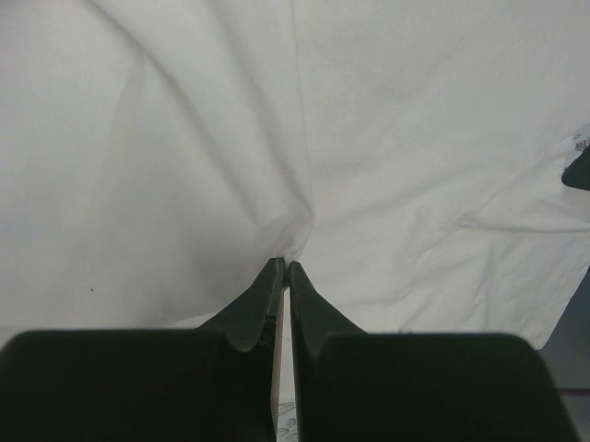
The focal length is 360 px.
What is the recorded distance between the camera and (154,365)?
0.105 feet

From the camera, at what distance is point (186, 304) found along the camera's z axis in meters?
0.205

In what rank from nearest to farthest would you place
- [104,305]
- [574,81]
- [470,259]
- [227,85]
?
[227,85]
[104,305]
[574,81]
[470,259]

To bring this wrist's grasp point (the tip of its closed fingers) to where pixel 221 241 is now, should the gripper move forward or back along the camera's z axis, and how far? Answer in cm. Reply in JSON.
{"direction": "forward", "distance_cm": 4.1}

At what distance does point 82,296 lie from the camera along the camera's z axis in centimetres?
18.1

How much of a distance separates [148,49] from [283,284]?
0.339ft

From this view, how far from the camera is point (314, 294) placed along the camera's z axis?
0.105 m

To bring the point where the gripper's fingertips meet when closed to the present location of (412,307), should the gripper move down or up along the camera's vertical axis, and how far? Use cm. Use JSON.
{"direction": "down", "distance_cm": 4.2}

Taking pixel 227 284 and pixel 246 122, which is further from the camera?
pixel 227 284

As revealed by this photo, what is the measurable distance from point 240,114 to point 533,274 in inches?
10.70

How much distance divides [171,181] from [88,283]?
67 mm

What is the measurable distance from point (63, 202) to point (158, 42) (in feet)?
0.263

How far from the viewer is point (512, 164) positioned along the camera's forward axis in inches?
8.87

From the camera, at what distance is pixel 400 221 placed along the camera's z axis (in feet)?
0.729

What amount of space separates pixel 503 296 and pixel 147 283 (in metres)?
0.271

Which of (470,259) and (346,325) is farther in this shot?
(470,259)

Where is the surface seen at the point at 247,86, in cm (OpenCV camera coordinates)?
(-1.7, -5.9, 15.4)

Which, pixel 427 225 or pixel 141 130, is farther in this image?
pixel 427 225

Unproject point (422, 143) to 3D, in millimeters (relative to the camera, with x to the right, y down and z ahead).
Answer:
(75, -45, 200)

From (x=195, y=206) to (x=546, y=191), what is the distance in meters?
0.233

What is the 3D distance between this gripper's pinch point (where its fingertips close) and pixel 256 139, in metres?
0.061

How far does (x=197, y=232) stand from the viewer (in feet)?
0.608

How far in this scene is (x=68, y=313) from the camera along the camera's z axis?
0.597 ft

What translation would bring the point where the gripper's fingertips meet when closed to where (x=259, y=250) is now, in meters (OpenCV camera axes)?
(-0.014, -0.003, 0.050)

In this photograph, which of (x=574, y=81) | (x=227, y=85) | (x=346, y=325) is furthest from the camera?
(x=574, y=81)

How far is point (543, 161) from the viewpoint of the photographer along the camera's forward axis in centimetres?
23.4

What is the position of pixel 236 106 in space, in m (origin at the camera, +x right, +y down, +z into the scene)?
(-0.022, -0.051, 0.157)
